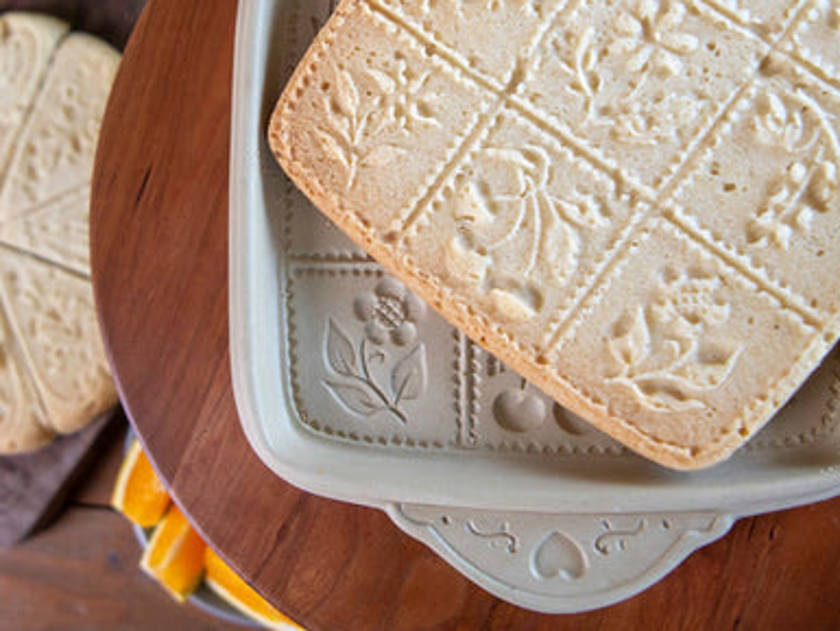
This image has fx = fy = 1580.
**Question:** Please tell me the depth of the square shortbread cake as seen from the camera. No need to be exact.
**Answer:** 497 mm

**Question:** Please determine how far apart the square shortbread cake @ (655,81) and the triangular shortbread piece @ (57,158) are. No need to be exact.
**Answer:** 290 mm

